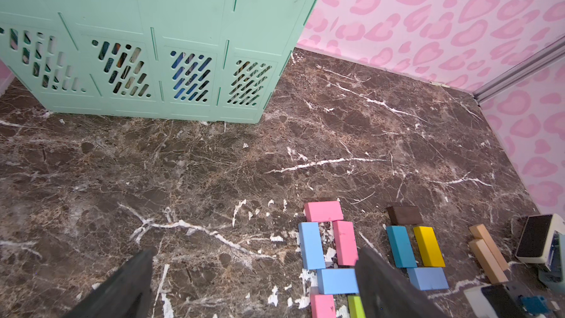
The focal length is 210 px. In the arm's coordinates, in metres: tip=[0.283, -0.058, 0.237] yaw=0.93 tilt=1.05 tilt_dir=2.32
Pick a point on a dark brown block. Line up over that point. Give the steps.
Dark brown block: pixel (404, 214)
Going straight down, the gripper lands at: (203, 272)
Offset right in the image ≈ 0.354 m
Offset up in the image ≈ 0.088 m
Image right, in the arm's axes = (cos(yaw), sin(yaw)) = (cos(0.93), sin(0.93)) = (0.598, 0.802)
Image up, in the arm's axes = (-sin(yaw), cos(yaw)) = (-0.802, 0.598)
Move = offset right × image right + offset up × image up = 0.354 × (0.598, 0.802) + 0.088 × (-0.802, 0.598) = (0.141, 0.337) m
Target = tip + move = (0.283, -0.058) + (0.141, 0.337) = (0.424, 0.279) m
Length of the move = √(0.141² + 0.337²) = 0.365 m
Already lined up (within 0.02 m)? 0.365 ≥ 0.02, so no
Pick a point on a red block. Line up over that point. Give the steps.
Red block: pixel (343, 226)
Going straight down, the gripper lands at: (203, 272)
Offset right in the image ≈ 0.210 m
Offset up in the image ≈ 0.061 m
Image right, in the arm's axes = (cos(yaw), sin(yaw)) = (cos(0.93), sin(0.93)) = (0.598, 0.802)
Image up, in the arm's axes = (-sin(yaw), cos(yaw)) = (-0.802, 0.598)
Move = offset right × image right + offset up × image up = 0.210 × (0.598, 0.802) + 0.061 × (-0.802, 0.598) = (0.077, 0.205) m
Target = tip + move = (0.283, -0.058) + (0.077, 0.205) = (0.360, 0.147) m
Length of the move = √(0.077² + 0.205²) = 0.219 m
Already lined up (within 0.02 m)? 0.219 ≥ 0.02, so no
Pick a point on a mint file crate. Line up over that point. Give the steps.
Mint file crate: pixel (158, 34)
Going straight down, the gripper lands at: (203, 272)
Offset right in the image ≈ -0.092 m
Offset up in the image ≈ 0.205 m
Image right, in the arm's axes = (cos(yaw), sin(yaw)) = (cos(0.93), sin(0.93)) = (0.598, 0.802)
Image up, in the arm's axes = (-sin(yaw), cos(yaw)) = (-0.802, 0.598)
Move = offset right × image right + offset up × image up = -0.092 × (0.598, 0.802) + 0.205 × (-0.802, 0.598) = (-0.219, 0.049) m
Target = tip + move = (0.283, -0.058) + (-0.219, 0.049) = (0.064, -0.009) m
Length of the move = √((-0.219)² + 0.049²) = 0.224 m
Already lined up (within 0.02 m)? 0.224 ≥ 0.02, so no
